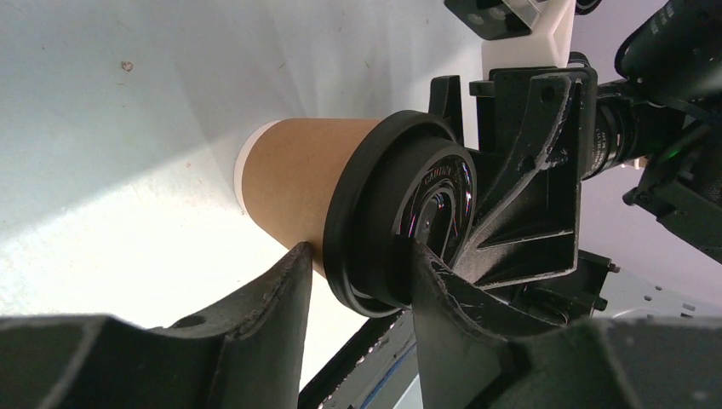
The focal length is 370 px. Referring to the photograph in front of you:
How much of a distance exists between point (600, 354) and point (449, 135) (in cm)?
12.6

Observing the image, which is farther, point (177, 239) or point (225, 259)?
point (225, 259)

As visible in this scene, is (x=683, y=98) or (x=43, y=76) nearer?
(x=43, y=76)

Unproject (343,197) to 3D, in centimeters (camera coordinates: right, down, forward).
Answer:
(-0.6, -0.3, 12.1)

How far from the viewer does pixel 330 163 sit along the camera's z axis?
133 millimetres

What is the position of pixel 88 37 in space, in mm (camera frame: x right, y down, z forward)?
(-93, -57, 123)

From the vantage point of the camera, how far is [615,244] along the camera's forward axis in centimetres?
65.9

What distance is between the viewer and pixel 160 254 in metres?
0.164

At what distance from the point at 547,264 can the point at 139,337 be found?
0.654 ft

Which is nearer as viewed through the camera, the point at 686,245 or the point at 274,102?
the point at 274,102

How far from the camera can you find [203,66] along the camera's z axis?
6.07 inches

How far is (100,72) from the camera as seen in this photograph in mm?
128

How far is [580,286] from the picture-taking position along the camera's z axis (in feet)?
1.226

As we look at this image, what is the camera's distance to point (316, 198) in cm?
13.1

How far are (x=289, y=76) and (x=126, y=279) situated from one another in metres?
0.121

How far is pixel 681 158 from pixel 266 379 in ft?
0.863

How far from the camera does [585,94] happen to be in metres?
0.159
